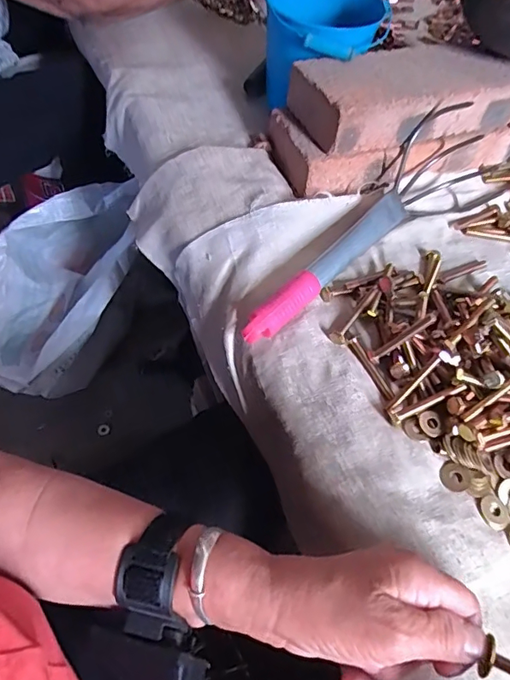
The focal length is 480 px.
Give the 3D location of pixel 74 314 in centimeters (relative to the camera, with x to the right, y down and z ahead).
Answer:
(-28.6, -4.1, 74.8)

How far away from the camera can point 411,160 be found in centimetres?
53.4

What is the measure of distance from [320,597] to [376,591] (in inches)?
1.14

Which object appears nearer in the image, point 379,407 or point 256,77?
point 379,407

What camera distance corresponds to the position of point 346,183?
52.2cm

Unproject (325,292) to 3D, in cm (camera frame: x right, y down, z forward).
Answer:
(6.5, -4.5, 45.5)

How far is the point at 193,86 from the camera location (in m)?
0.615

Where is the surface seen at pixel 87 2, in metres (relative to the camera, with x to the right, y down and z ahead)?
(-0.223, -0.451, 0.613)

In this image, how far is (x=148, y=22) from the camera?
68.9 cm

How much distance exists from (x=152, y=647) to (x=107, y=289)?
21.96 inches

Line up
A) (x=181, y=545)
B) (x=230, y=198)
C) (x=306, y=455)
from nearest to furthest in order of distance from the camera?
(x=181, y=545) → (x=306, y=455) → (x=230, y=198)

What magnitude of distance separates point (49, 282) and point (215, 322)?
1.593 feet

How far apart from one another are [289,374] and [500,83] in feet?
1.273

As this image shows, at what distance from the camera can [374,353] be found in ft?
1.367

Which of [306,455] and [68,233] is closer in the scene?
[306,455]

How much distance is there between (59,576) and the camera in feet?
0.956

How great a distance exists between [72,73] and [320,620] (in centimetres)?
75.0

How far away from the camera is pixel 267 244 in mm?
468

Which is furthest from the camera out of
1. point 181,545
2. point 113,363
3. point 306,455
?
point 113,363

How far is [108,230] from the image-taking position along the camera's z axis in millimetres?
861

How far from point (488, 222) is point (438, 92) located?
5.84 inches

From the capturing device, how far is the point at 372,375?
16.50 inches
